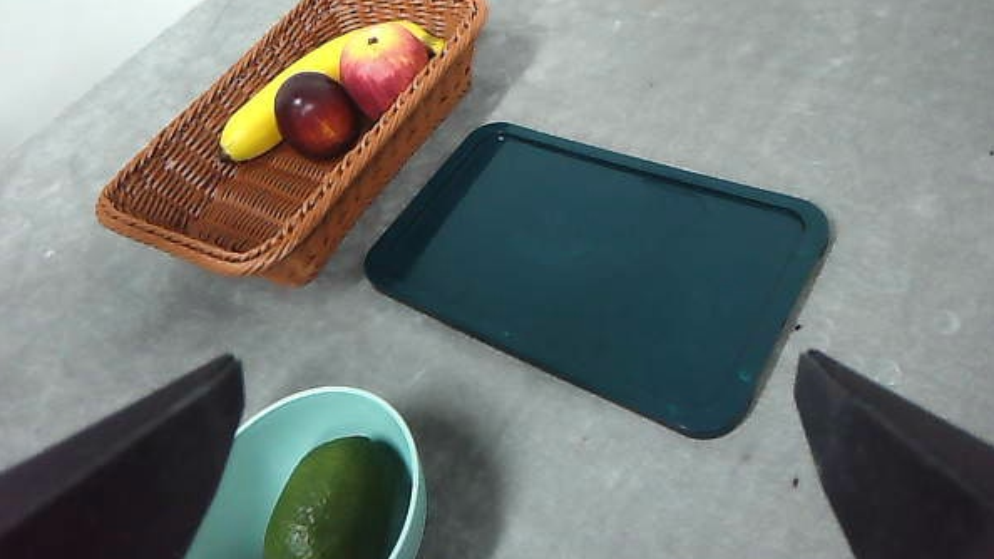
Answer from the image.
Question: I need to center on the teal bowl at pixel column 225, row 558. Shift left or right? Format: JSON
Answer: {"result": "left"}

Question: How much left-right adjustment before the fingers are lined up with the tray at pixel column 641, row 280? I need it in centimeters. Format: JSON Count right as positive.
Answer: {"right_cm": 7.4}

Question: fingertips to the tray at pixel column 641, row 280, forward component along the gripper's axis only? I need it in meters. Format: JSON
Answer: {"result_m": 0.301}

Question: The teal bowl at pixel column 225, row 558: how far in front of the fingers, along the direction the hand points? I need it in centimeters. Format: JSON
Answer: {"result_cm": 18.2}

